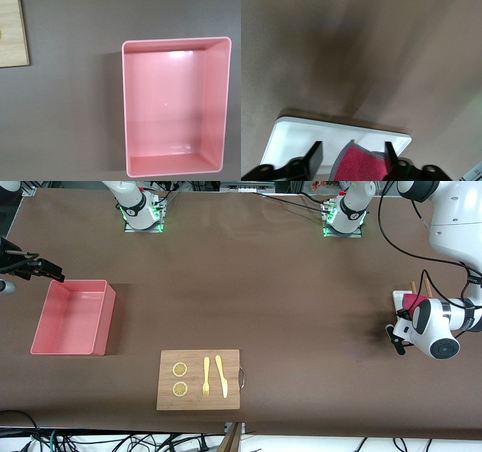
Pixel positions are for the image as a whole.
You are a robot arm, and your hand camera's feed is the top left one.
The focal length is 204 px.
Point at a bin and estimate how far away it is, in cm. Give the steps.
Location: (176, 172)
Opposite edges: (176, 39), (181, 173)
Size in pixels = √((181 - 176)² + (173 - 39)²) = 134 px
True size ≈ 32.1 cm
Depth = focal length × true size / size in pixels = 204 × 32.1 / 134 = 48.9 cm
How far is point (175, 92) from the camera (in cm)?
56.0
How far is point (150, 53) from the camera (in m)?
0.537
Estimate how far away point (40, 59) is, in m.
0.532
